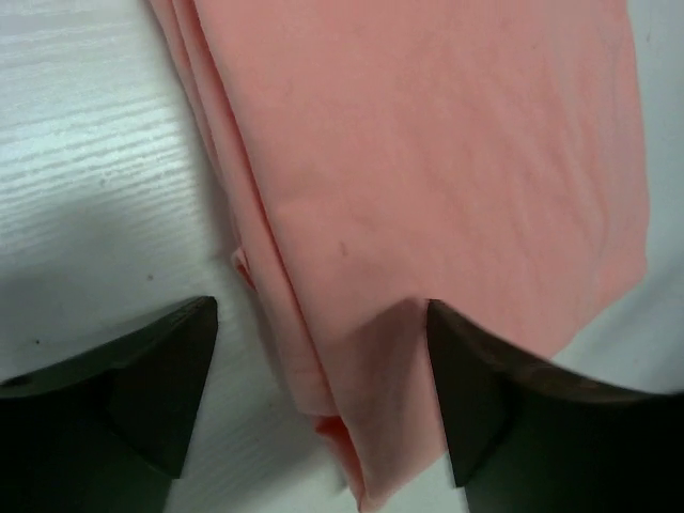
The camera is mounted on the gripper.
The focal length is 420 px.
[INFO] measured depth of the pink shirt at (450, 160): 16.4 centimeters
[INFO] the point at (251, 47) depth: 12.3 centimeters
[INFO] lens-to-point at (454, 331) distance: 11.0 centimeters
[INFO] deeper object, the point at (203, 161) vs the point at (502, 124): the point at (502, 124)
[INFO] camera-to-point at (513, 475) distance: 7.4 centimeters
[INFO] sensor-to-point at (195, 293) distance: 14.9 centimeters
